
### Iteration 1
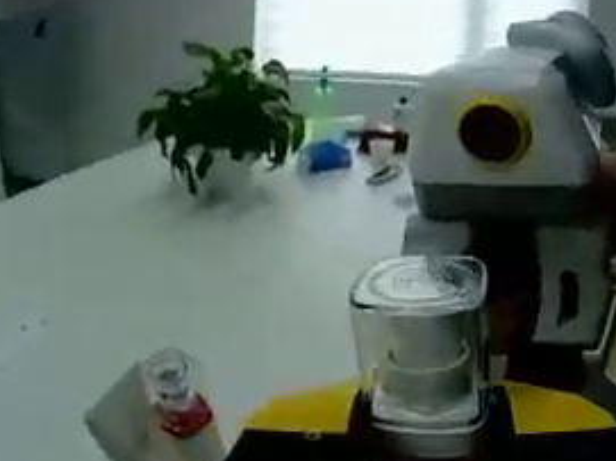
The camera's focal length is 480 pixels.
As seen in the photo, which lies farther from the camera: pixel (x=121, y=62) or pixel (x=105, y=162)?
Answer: pixel (x=121, y=62)
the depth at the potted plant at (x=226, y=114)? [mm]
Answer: 1035 mm
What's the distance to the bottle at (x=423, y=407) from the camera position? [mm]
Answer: 91 mm
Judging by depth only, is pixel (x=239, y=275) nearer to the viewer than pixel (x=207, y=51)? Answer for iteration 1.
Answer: yes

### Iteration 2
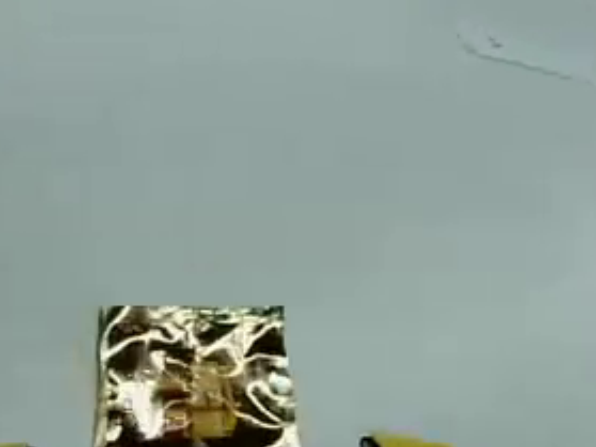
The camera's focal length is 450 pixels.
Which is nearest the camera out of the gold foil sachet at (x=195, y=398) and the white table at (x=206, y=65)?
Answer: the gold foil sachet
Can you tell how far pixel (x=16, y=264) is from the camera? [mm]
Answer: 142 mm
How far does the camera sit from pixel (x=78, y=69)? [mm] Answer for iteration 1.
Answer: 2927 mm
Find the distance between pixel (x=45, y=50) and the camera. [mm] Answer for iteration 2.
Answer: 217 mm
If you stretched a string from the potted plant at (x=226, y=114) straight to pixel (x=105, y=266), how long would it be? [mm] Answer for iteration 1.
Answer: 428 mm
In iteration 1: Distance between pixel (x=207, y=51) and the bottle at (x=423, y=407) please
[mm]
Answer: 1152 mm
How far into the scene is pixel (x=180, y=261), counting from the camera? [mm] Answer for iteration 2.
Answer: 161 mm
